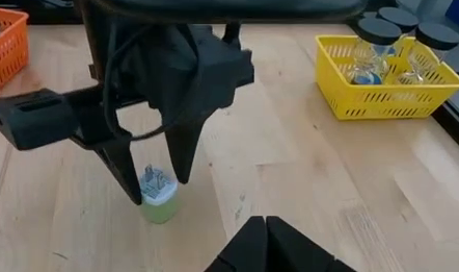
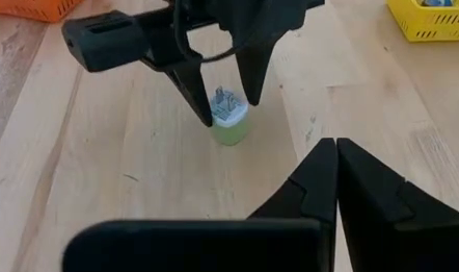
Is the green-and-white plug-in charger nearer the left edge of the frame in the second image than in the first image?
No.
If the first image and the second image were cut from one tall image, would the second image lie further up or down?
Down.
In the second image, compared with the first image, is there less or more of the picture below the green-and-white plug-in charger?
More.
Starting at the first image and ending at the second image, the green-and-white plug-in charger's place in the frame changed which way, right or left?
Right.
